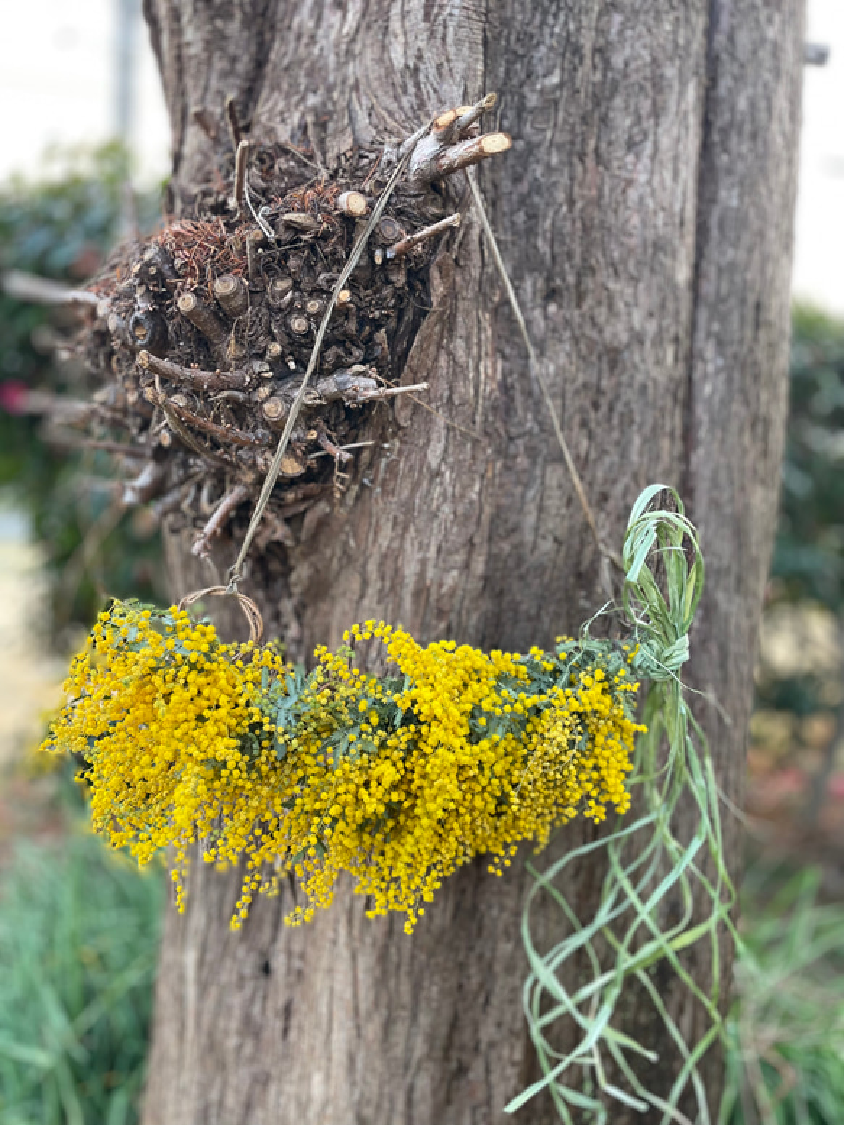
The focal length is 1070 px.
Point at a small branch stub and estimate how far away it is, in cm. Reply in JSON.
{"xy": [241, 178], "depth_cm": 57.8}
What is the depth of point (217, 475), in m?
0.639
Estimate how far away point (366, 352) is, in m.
0.599
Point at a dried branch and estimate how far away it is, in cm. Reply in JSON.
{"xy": [201, 423], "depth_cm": 57.6}
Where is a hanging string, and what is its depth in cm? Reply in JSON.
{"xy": [542, 380], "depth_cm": 64.0}
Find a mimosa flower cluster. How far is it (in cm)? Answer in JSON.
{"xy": [340, 755], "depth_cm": 52.7}
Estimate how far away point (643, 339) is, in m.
0.663
